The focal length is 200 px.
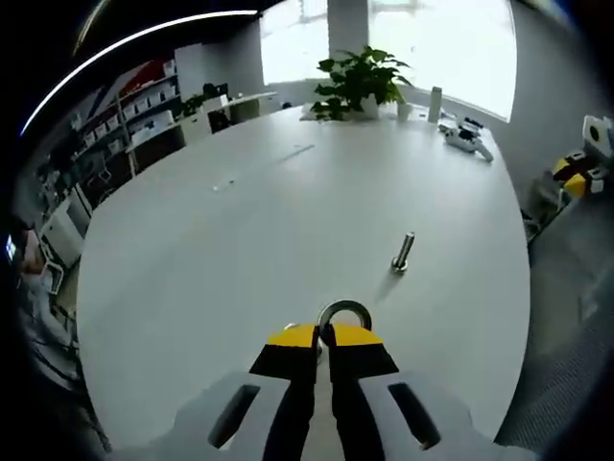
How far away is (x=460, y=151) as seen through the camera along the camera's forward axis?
0.563 m

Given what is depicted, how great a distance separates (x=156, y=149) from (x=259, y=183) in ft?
14.855

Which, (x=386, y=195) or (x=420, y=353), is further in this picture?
(x=386, y=195)

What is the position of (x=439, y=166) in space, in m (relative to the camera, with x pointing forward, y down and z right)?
(0.448, -0.176, 0.317)

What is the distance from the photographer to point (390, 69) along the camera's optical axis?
651 millimetres

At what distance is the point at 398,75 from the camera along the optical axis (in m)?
0.664

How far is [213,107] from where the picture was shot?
7.319ft

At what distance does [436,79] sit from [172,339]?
8.783ft

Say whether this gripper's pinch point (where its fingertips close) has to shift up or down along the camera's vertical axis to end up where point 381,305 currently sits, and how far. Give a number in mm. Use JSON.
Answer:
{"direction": "down", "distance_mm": 28}

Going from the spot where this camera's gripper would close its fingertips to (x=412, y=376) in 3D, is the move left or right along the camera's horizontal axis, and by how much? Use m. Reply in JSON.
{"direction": "right", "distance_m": 0.036}

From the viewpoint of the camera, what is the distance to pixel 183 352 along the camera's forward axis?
16.0cm

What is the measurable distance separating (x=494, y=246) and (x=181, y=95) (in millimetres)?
5636

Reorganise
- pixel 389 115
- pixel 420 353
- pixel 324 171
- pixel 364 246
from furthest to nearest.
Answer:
pixel 389 115 → pixel 324 171 → pixel 364 246 → pixel 420 353

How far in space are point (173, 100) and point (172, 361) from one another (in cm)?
543.8

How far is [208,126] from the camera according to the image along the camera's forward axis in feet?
7.312

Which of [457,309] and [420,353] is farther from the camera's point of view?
[457,309]

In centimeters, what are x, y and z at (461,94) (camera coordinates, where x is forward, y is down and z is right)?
(139.2, -149.7, 153.5)

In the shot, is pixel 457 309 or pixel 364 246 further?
pixel 364 246

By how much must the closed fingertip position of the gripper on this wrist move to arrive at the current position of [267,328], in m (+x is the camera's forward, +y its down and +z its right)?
(0.065, 0.048, -0.052)

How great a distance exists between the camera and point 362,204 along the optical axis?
1.086 feet

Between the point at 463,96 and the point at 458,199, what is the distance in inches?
85.37

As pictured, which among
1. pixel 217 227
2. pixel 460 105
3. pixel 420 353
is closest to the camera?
pixel 420 353

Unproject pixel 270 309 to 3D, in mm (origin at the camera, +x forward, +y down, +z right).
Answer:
(205, 83, -54)

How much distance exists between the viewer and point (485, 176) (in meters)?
0.430

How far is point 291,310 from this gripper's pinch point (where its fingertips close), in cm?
9.1

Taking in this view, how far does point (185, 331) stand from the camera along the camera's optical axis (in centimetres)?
17.9

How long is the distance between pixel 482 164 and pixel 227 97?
3.734 meters
